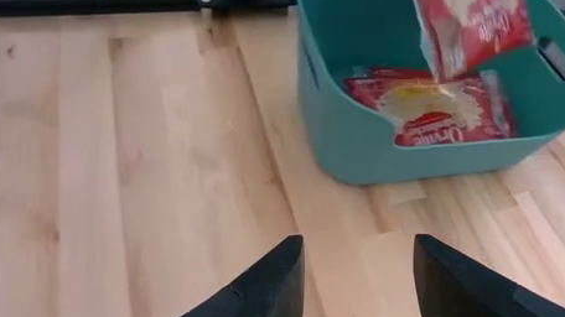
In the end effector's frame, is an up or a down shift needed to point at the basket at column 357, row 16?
You'd move up.
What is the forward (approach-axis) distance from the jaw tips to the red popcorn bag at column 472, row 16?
Looks like 8.9 inches.
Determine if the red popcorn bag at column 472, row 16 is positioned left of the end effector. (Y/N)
N
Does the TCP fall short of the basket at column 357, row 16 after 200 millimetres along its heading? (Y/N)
Y
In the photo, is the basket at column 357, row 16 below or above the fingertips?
The basket at column 357, row 16 appears above the fingertips in the photo.
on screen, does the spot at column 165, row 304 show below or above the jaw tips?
In the image, the spot at column 165, row 304 is below the jaw tips.
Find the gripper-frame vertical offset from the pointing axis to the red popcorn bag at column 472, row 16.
It's 2.6 inches up.
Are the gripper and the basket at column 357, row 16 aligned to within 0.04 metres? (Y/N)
N
